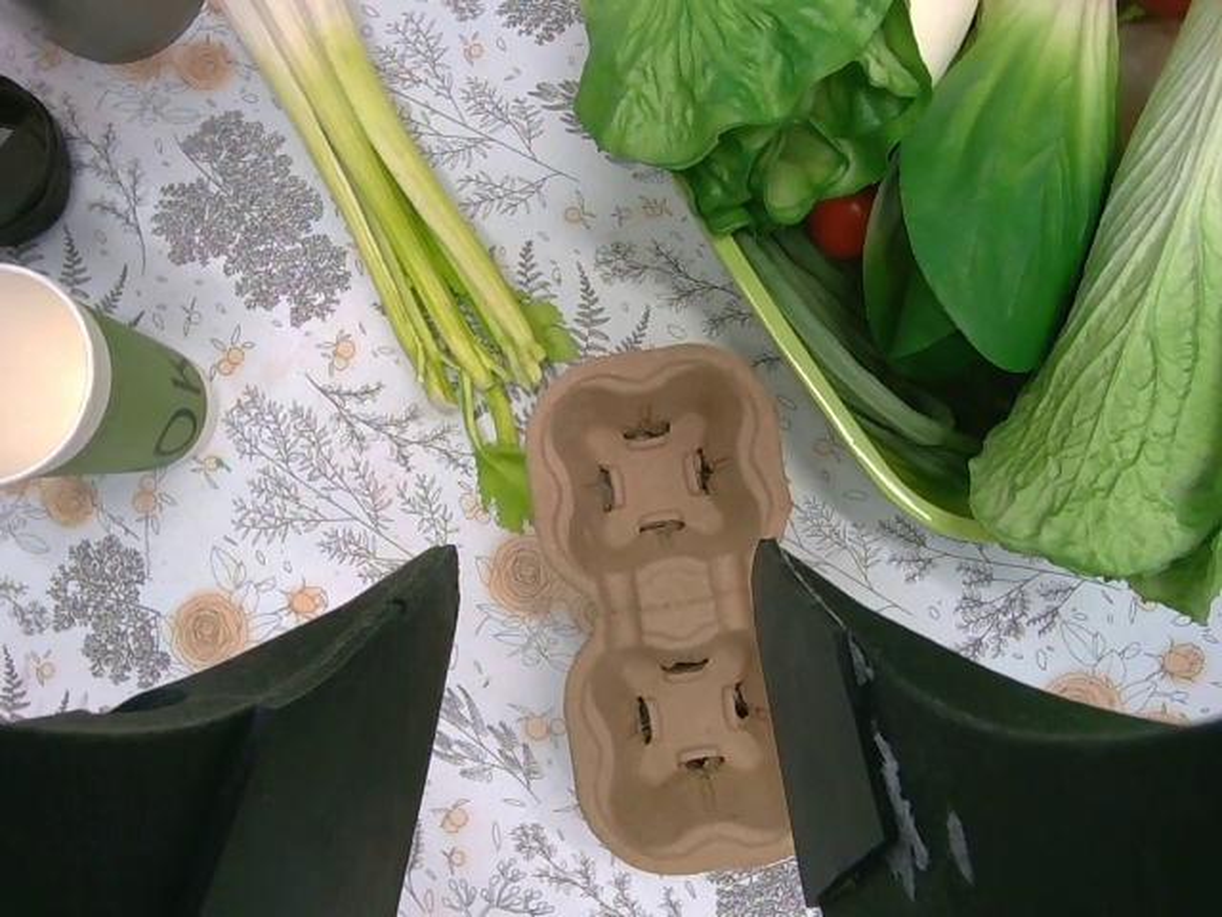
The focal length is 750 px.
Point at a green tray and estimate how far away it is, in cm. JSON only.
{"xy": [821, 400], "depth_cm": 30.1}
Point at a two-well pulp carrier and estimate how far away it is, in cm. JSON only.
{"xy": [659, 595], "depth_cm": 31.0}
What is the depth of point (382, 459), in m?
0.39
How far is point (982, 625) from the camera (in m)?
0.37
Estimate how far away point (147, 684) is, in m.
0.39
